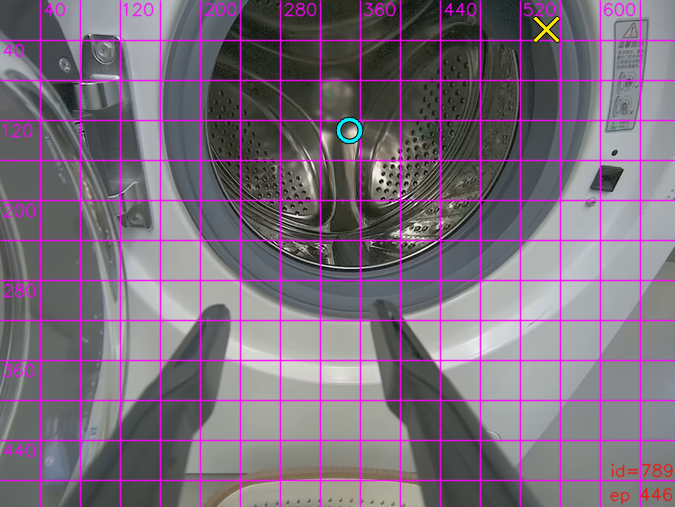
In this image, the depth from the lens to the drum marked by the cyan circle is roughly sixty-two centimetres.
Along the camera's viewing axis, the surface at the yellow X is twenty-six centimetres out.
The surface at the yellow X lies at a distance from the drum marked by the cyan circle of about thirty-nine centimetres.
